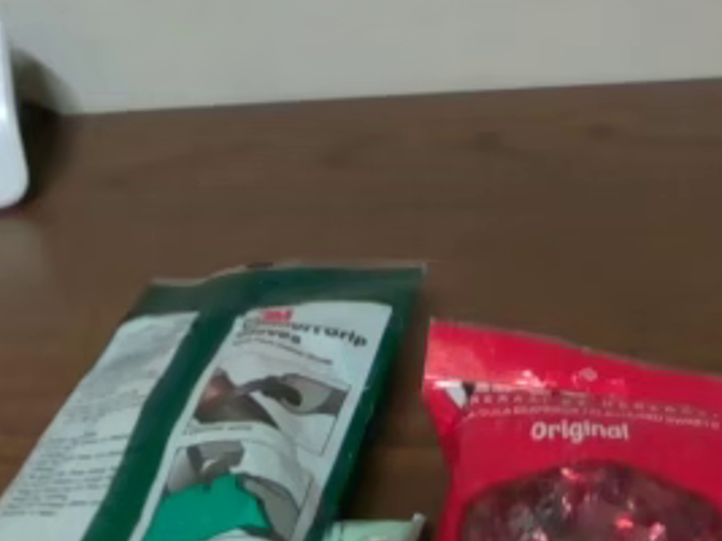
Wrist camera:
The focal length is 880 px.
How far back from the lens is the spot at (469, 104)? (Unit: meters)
0.596
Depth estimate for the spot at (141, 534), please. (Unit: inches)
10.3
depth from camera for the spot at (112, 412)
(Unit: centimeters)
32.2
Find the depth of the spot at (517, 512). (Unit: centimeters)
27.1
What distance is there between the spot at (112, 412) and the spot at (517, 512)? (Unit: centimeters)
14.9
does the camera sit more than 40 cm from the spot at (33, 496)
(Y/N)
N
